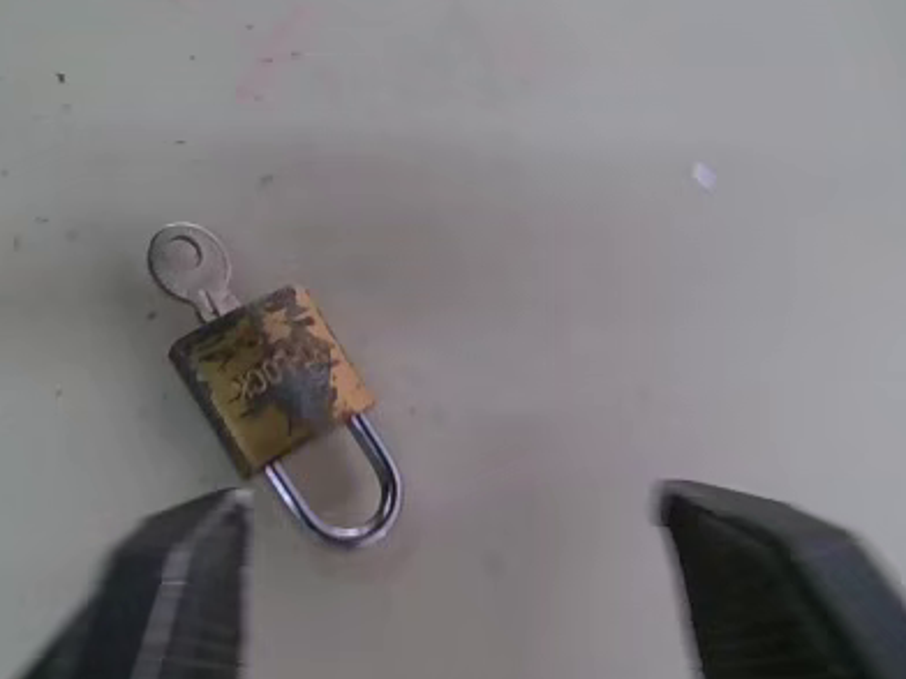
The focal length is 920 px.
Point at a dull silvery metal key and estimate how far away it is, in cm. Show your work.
Pixel: (269, 370)
Edges: (178, 224), (372, 542)
Size in the image = sqrt((372 - 178)^2 + (542 - 224)^2) = 373 px
Physical size ≈ 5.5 cm
Distance = focal length * physical size / size in the image = 920 * 5.5 / 373 = 13.6 cm
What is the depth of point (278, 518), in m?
0.132
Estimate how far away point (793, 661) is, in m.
0.071
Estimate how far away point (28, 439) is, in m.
0.122
